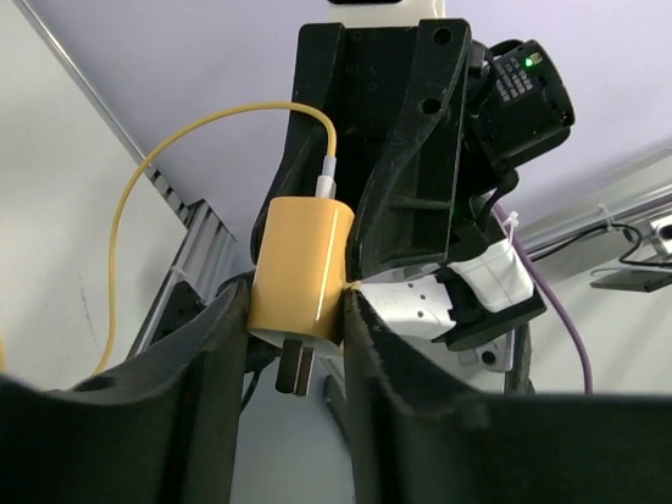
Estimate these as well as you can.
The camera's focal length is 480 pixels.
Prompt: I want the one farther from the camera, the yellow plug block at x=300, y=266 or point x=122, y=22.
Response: point x=122, y=22

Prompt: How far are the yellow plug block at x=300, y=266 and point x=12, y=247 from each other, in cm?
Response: 35.2cm

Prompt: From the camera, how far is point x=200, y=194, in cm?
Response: 73.5cm

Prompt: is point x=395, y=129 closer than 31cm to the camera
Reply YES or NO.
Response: YES

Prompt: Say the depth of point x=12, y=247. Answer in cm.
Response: 38.1cm

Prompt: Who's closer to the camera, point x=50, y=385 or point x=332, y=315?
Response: point x=332, y=315

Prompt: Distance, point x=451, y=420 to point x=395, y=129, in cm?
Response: 15.3cm

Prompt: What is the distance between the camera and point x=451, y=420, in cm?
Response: 4.1cm

